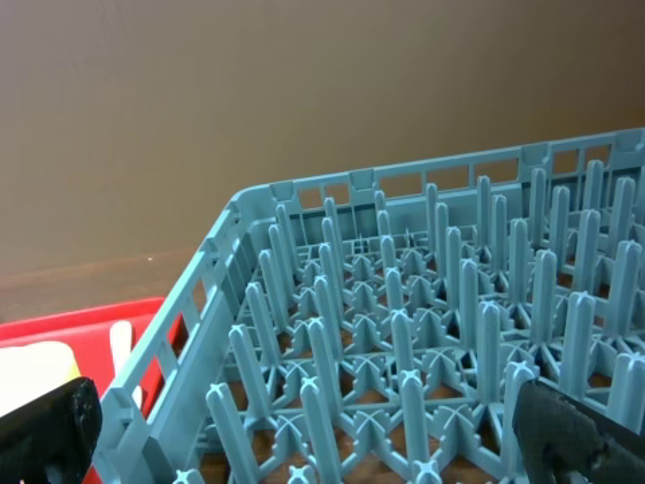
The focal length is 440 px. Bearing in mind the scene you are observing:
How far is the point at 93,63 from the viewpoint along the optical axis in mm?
540

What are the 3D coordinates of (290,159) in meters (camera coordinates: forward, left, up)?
(0.592, 0.043, 0.112)

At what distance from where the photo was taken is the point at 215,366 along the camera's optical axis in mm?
351

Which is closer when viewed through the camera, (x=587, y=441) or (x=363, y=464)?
(x=587, y=441)

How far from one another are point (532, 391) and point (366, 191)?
1.362ft

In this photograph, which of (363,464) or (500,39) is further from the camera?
(500,39)

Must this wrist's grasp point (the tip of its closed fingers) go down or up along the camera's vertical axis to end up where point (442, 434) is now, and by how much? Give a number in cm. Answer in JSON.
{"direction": "down", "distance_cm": 8.8}

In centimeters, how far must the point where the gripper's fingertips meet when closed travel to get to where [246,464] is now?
18.9

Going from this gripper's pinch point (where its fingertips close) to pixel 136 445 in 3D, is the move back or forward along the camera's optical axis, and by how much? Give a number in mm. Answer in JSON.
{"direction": "forward", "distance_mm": 141}

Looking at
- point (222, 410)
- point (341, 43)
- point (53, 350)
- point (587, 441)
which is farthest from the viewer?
point (341, 43)

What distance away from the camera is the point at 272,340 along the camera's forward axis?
1.144ft

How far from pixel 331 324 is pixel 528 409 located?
263 mm

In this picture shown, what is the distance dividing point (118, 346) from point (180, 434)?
193mm

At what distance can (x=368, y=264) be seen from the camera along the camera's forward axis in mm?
449

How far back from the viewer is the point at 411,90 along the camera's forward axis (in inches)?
21.94

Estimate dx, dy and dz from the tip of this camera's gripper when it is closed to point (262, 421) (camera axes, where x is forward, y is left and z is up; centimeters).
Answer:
(21.2, 3.9, -9.2)

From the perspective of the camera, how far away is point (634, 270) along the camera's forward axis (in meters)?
0.317

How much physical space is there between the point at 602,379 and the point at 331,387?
0.196 m

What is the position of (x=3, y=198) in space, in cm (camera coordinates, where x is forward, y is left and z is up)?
(60.8, 46.1, 6.3)

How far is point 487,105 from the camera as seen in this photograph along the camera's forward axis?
0.566 m

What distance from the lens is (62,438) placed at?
79mm

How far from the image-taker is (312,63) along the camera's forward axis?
54.3 centimetres

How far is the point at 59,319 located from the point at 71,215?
0.192 metres

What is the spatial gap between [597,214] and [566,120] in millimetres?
264

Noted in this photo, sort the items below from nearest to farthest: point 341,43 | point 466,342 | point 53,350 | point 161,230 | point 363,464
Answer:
point 363,464 < point 466,342 < point 53,350 < point 341,43 < point 161,230

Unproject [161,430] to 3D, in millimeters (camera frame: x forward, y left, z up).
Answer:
(259, 97, -114)

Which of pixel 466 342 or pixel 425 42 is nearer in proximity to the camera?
pixel 466 342
